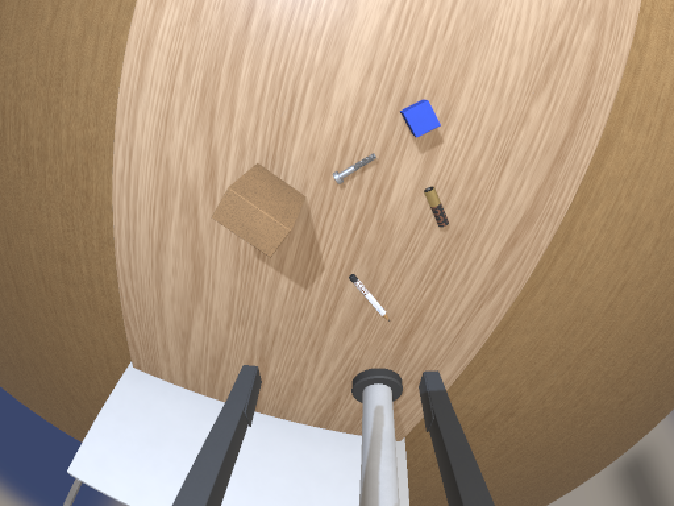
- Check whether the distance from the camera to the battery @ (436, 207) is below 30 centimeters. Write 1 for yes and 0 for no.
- 0
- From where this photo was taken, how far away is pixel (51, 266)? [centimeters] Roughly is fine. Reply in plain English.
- Looking through the camera, pixel (51, 266) is about 144 centimeters away.
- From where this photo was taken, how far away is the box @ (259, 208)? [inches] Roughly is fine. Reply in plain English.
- In this image, the depth of the box @ (259, 208) is roughly 12 inches.
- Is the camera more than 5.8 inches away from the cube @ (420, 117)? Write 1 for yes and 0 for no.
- 1
